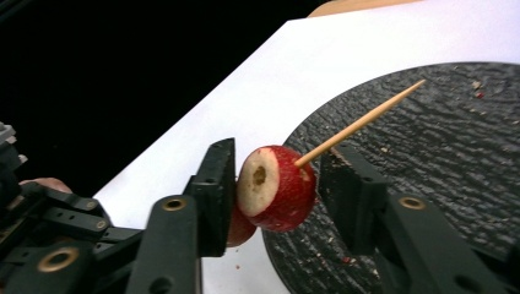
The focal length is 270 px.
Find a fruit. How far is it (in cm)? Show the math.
Pixel: (275, 184)
Edge pixels: (276, 146), (276, 230)
Size in pixels = 230 - 146 = 84 px
True size ~ 2.9 cm
Distance from the camera = focal length * true size / size in pixels = 270 * 2.9 / 84 = 9.3 cm
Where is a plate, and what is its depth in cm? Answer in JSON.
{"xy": [439, 143], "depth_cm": 18.0}
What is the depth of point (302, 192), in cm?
8.9
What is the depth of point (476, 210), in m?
0.143
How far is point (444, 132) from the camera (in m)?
0.182
